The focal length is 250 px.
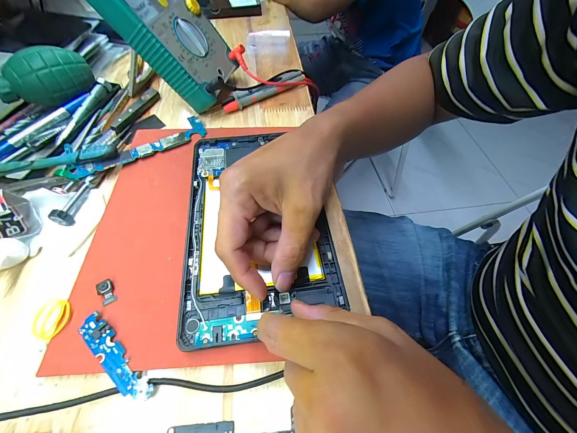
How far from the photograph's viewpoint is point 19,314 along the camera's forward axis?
0.190 m

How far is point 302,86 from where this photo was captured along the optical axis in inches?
14.38

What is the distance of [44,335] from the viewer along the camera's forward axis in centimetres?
17.9

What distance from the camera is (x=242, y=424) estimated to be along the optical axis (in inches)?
6.11

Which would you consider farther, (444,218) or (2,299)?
(444,218)

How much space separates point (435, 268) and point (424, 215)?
89.2 centimetres

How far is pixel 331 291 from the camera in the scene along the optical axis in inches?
7.59

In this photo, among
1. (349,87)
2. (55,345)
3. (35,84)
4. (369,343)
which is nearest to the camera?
(369,343)

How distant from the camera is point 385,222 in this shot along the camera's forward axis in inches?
16.78

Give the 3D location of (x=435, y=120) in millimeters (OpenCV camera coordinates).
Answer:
(199, -131, 335)

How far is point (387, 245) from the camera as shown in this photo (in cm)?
39.8

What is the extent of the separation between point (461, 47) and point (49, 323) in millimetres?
447

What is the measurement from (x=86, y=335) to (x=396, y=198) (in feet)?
4.040

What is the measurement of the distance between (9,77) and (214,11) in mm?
360

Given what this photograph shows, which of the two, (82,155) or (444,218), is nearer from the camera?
(82,155)

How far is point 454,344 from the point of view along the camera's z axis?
1.007ft

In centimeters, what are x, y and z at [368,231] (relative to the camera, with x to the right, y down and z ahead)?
(13.2, 2.5, 40.7)

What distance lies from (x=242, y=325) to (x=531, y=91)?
12.99 inches

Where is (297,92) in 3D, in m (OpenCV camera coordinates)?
(0.013, -0.182, 0.361)

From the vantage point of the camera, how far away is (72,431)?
0.154 meters

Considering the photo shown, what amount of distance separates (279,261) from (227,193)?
0.057 m

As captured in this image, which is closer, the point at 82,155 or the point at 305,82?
the point at 82,155

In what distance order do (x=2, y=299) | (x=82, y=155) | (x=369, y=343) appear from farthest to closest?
(x=82, y=155)
(x=2, y=299)
(x=369, y=343)
